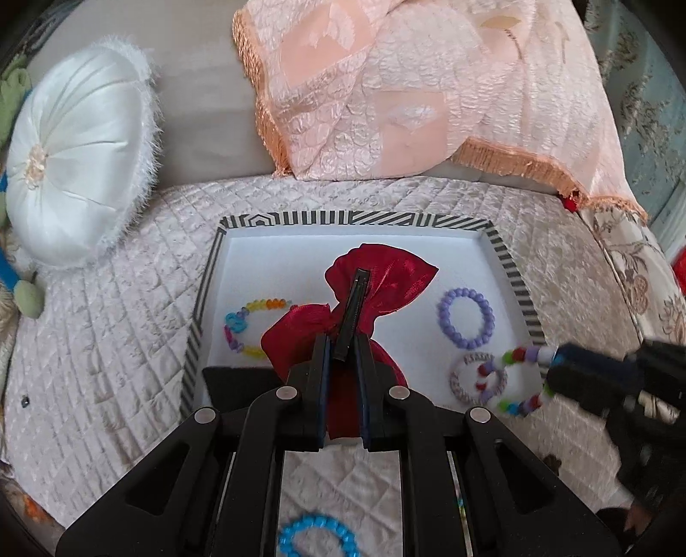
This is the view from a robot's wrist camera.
Q1. Which one's further back, the red satin bow clip seen at (377,282) or the peach fringed throw seen at (407,94)?
(A) the red satin bow clip
(B) the peach fringed throw
A1. B

Q2. Tell me how far into the scene the point at (371,70) sits, measured from the camera.
(A) 60.7cm
(B) 27.8cm
A2. B

Q3. dist the red satin bow clip seen at (377,282) to the peach fringed throw seen at (407,94)?
(A) 16.0cm
(B) 8.2cm
(C) 60.2cm
(D) 31.0cm
A3. D

Q4. Tell me the distance from the viewpoint to the point at (489,356).
(A) 22.6cm
(B) 45.5cm
A4. A

